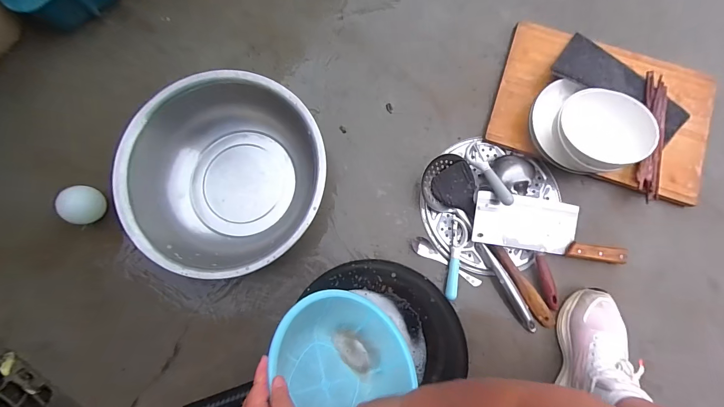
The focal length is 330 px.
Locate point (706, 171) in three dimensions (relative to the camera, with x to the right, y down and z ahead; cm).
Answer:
(75.2, -7.0, 71.0)

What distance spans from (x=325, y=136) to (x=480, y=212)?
0.359 meters

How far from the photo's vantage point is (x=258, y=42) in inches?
29.45

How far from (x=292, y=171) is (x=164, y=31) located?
0.448 meters

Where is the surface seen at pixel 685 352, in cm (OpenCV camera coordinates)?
(63.5, 29.2, 63.7)

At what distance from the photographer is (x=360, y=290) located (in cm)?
64.7

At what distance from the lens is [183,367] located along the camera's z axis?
652 millimetres

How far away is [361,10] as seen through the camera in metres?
0.765

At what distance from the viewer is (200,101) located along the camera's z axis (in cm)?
64.4

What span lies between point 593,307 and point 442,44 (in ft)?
2.053

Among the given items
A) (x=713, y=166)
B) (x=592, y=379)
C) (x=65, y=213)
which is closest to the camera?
(x=592, y=379)

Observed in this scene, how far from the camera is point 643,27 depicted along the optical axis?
2.461 feet

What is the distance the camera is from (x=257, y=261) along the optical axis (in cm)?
58.1

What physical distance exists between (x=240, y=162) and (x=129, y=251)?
292 millimetres

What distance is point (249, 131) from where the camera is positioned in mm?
714

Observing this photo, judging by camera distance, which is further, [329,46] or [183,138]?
[329,46]

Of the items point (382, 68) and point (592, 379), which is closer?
point (592, 379)

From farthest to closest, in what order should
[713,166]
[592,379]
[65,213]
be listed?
[713,166] → [65,213] → [592,379]

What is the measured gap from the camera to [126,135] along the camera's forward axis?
0.604 metres

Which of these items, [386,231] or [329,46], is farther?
[329,46]

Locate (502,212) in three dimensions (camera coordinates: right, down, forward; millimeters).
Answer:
(280, 17, 646)

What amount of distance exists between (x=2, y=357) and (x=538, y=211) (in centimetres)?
110.3

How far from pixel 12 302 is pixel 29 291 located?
2.9 centimetres
